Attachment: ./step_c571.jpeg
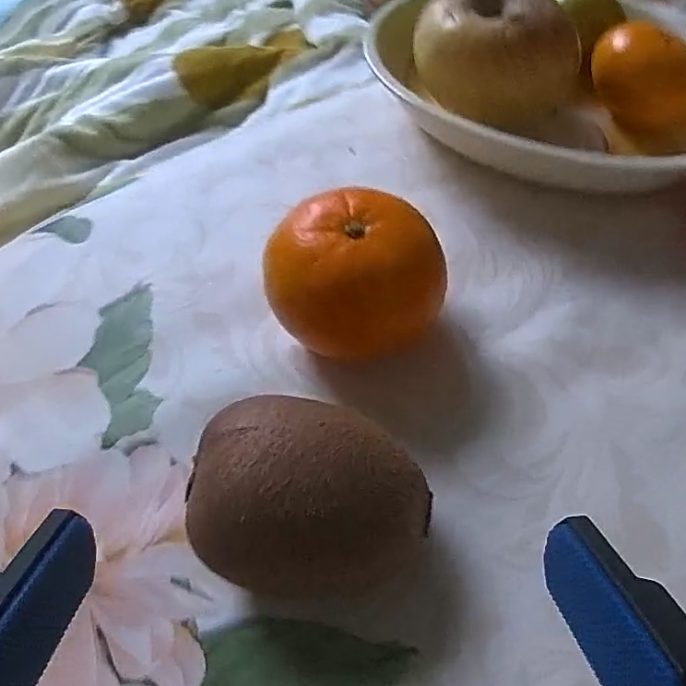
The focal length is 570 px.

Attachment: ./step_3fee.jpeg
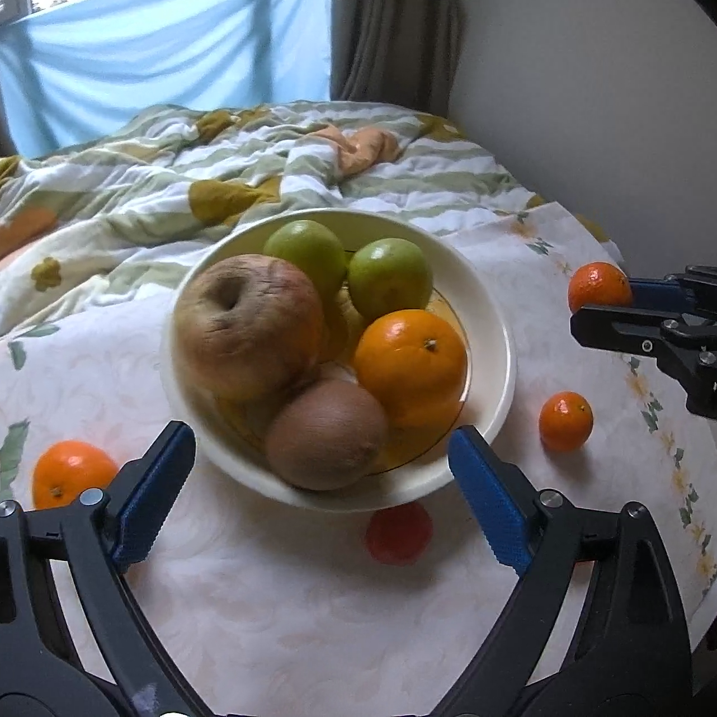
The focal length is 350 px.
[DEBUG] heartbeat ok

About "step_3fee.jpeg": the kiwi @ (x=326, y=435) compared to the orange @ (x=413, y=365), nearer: kiwi
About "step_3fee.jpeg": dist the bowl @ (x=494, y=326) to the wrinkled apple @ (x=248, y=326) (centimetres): 14.5
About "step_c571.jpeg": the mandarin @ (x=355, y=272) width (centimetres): 5.5
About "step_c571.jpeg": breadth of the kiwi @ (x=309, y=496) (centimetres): 6.1
